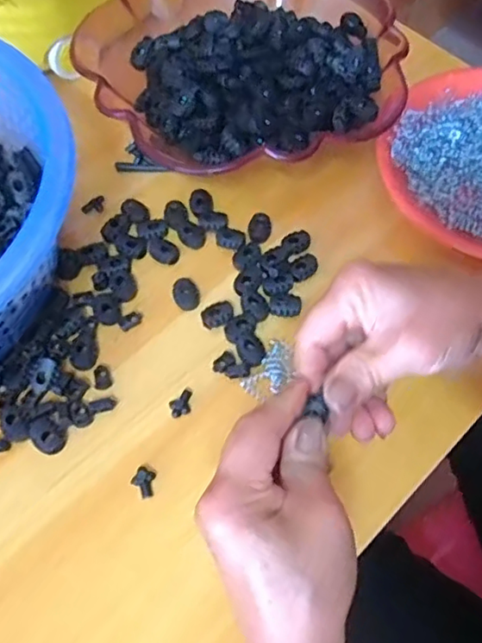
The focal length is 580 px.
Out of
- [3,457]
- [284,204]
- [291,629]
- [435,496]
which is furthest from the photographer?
[435,496]

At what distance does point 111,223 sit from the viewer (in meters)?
0.44

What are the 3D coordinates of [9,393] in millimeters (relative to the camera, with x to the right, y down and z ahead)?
(-142, 44, 378)

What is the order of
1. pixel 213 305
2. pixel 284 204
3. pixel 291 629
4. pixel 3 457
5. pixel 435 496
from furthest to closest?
1. pixel 435 496
2. pixel 284 204
3. pixel 213 305
4. pixel 3 457
5. pixel 291 629

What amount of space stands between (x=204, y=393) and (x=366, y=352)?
127 mm

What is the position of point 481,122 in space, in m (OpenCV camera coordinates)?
(0.195, -0.161, 0.448)

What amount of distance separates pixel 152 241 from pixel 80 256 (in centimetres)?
5.1

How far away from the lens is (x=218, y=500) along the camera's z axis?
0.25 m

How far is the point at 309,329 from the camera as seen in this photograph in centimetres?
29.6

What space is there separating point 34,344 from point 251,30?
291 millimetres

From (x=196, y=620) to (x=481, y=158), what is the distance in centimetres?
37.4

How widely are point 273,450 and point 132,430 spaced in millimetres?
128

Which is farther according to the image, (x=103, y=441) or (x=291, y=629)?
(x=103, y=441)

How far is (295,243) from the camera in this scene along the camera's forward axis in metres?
0.42

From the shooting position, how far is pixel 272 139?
0.41m

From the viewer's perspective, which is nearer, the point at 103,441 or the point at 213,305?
the point at 103,441

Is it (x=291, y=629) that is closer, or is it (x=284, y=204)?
(x=291, y=629)

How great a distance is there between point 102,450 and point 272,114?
0.846ft

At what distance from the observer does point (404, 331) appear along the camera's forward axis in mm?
274

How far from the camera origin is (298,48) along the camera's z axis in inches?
17.40

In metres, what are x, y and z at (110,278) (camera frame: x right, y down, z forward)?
(-0.088, -0.030, 0.411)

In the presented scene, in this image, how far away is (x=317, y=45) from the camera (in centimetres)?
44.3

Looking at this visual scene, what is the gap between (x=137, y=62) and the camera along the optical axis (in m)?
0.48
